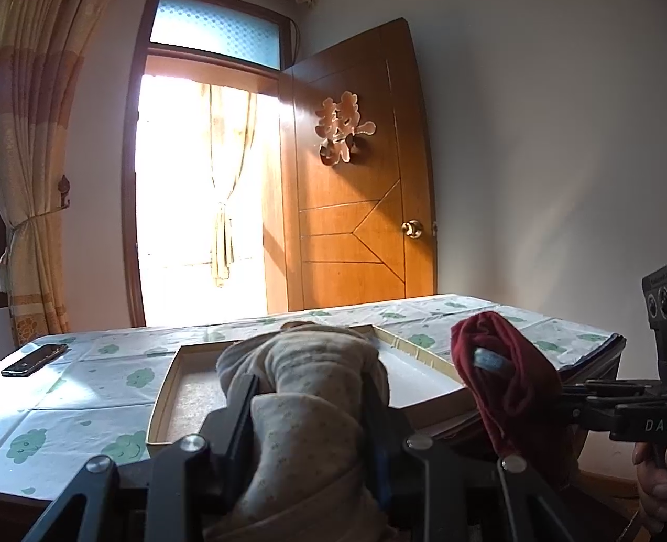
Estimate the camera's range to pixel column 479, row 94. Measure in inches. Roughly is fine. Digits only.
36
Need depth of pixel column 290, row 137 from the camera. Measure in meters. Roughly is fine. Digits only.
1.45
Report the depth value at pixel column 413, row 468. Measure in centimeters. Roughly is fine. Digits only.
7
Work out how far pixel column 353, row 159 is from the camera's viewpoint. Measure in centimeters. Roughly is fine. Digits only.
123
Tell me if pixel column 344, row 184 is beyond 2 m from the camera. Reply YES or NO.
NO
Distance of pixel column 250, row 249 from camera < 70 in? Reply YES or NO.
NO
